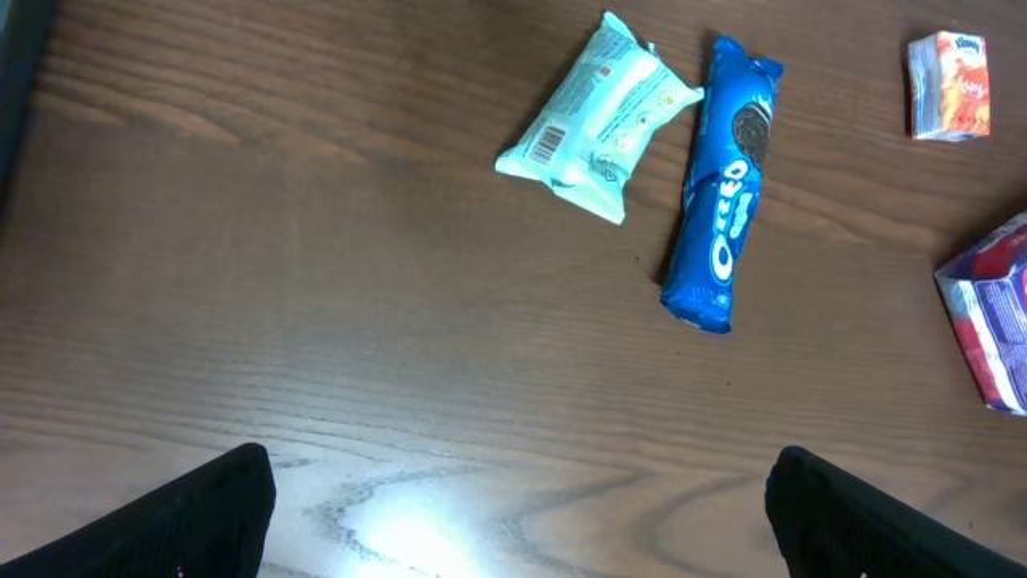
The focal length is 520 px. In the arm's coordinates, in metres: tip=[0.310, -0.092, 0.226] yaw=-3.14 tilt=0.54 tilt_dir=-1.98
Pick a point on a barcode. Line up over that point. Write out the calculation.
Barcode: pixel (548, 143)
Where the gripper would land: (427, 355)
Offset right in the image ≈ 0.066 m
Offset up in the image ≈ 0.128 m
Image right, in the arm's axes = (cos(yaw), sin(yaw)) = (cos(-3.14), sin(-3.14)) = (-1.000, -0.002)
Image up, in the arm's axes = (-sin(yaw), cos(yaw)) = (0.002, -1.000)
Move = offset right × image right + offset up × image up = 0.066 × (-1.000, -0.002) + 0.128 × (0.002, -1.000) = (-0.066, -0.128) m
New position = tip + move = (0.310, -0.092) + (-0.066, -0.128) = (0.244, -0.220) m
Length of the move = √((-0.066)² + (-0.128)²) = 0.144 m
Lined up to begin with (within 0.02 m)? 0.144 ≥ 0.02, so no
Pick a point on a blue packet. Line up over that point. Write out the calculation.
Blue packet: pixel (722, 185)
Where the gripper would land: (427, 355)
Offset right in the image ≈ 0.182 m
Offset up in the image ≈ 0.111 m
Image right, in the arm's axes = (cos(yaw), sin(yaw)) = (cos(-3.14), sin(-3.14)) = (-1.000, -0.002)
Image up, in the arm's axes = (-sin(yaw), cos(yaw)) = (0.002, -1.000)
Move = offset right × image right + offset up × image up = 0.182 × (-1.000, -0.002) + 0.111 × (0.002, -1.000) = (-0.182, -0.111) m
New position = tip + move = (0.310, -0.092) + (-0.182, -0.111) = (0.128, -0.203) m
Length of the move = √((-0.182)² + (-0.111)²) = 0.213 m
Lined up to begin with (within 0.02 m)? 0.213 ≥ 0.02, so no
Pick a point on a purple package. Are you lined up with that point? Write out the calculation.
Purple package: pixel (982, 280)
Where the gripper would land: (427, 355)
Offset right in the image ≈ 0.387 m
Offset up in the image ≈ 0.053 m
Image right, in the arm's axes = (cos(yaw), sin(yaw)) = (cos(-3.14), sin(-3.14)) = (-1.000, -0.002)
Image up, in the arm's axes = (-sin(yaw), cos(yaw)) = (0.002, -1.000)
Move = offset right × image right + offset up × image up = 0.387 × (-1.000, -0.002) + 0.053 × (0.002, -1.000) = (-0.387, -0.054) m
New position = tip + move = (0.310, -0.092) + (-0.387, -0.054) = (-0.077, -0.146) m
Length of the move = √((-0.387)² + (-0.054)²) = 0.391 m
Lined up (within 0.02 m)? 0.391 ≥ 0.02, so no
